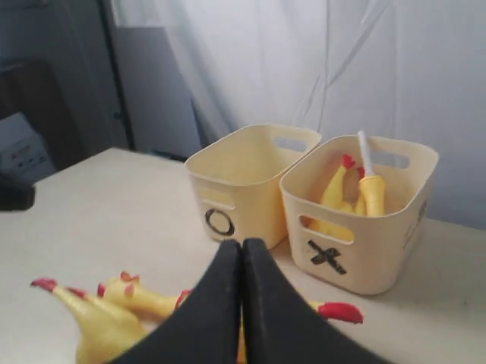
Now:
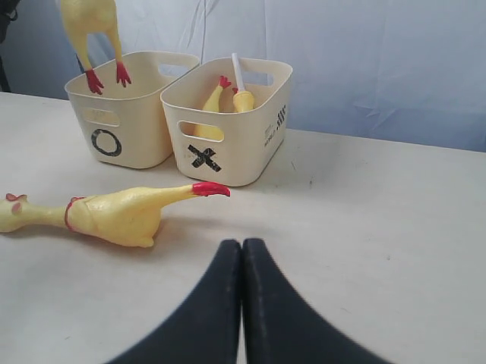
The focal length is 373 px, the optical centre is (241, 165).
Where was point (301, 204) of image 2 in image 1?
[453, 335]
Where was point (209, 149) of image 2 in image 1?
[334, 249]
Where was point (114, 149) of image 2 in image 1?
[227, 230]
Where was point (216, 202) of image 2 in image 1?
hidden
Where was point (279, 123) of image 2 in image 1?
[419, 218]
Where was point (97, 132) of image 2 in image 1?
[211, 211]
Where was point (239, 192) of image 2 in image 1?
[369, 304]
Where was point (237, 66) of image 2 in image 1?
[364, 146]
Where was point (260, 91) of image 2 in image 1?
[393, 174]
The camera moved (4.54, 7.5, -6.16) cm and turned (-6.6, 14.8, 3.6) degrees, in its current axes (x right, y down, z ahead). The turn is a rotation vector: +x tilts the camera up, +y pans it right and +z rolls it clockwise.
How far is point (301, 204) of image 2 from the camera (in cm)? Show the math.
Same point in image 1: (453, 335)
Lens distortion: small
Corrected for the turn = (453, 335) rotated by (6.6, -14.8, -3.6) degrees = (341, 262)
Disparity in y = 262 − 204 = 58 px
Pixels from centre = 262 − 165 = 97 px
Depth = (focal length × move down − pixels from centre × move ahead) / disparity = (373 × 7.5 − 97 × (-6.16)) / 58 = (2797.5 − (-597.52)) / 58 = 3395.02 / 58 = 58.5 cm
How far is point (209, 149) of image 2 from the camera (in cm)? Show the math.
Same point in image 1: (334, 249)
Lens distortion: small
Corrected for the turn = (334, 249) rotated by (6.6, -14.8, -3.6) degrees = (238, 200)
Disparity in y = 200 − 149 = 51 px
Pixels from centre = 200 − 165 = 35 px
Depth = (focal length × move down − pixels from centre × move ahead) / disparity = (373 × 7.5 − 35 × (-6.16)) / 51 = (2797.5 − (-215.6)) / 51 = 3013.1 / 51 = 59.1 cm
